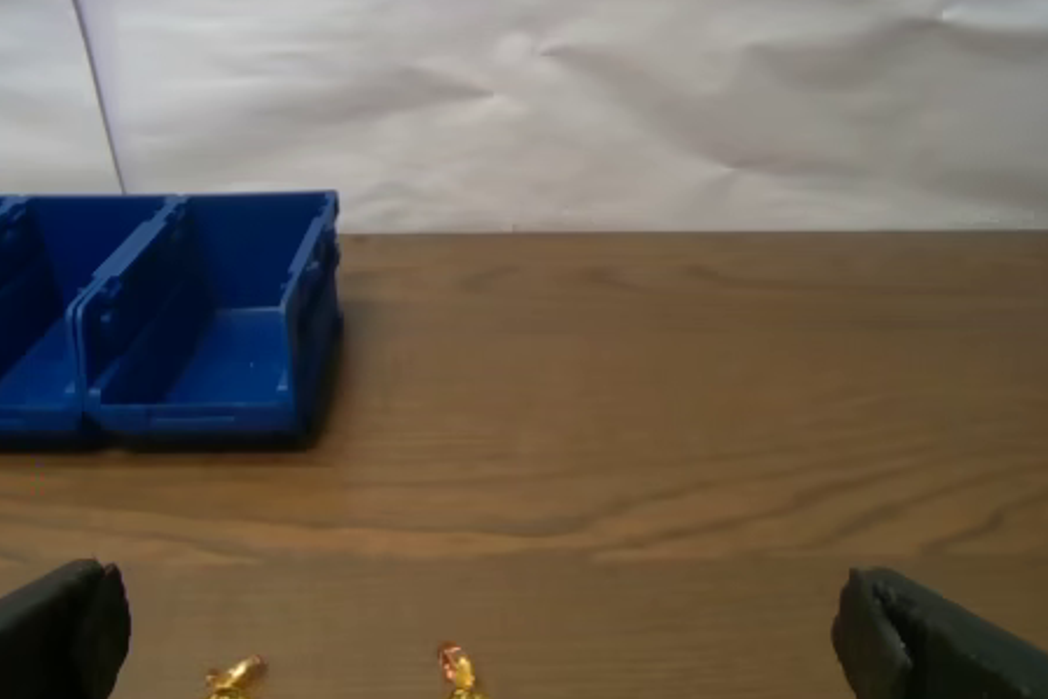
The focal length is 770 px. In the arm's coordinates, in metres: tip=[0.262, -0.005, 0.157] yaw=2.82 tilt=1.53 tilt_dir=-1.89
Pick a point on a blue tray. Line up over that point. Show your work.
Blue tray: pixel (52, 407)
Spot straight below the gripper: below the image
Error right in the image ~ -0.211 m
Error up in the image ~ 0.215 m
Image right, in the arm's axes = (cos(yaw), sin(yaw)) = (cos(2.82), sin(2.82)) = (-0.949, 0.316)
Image up, in the arm's axes = (-sin(yaw), cos(yaw)) = (-0.316, -0.949)
Move = error right * image right + error up * image up = -0.211 * (-0.949, 0.316) + 0.215 * (-0.316, -0.949) = (0.132, -0.271) m
Target = tip + move = (0.262, -0.005) + (0.132, -0.271) = (0.394, -0.276) m
Length of the move = sqrt(0.132**2 + (-0.271)**2) = 0.301 m
Lined up already (within 0.02 m)? 0.301 >= 0.02, so no
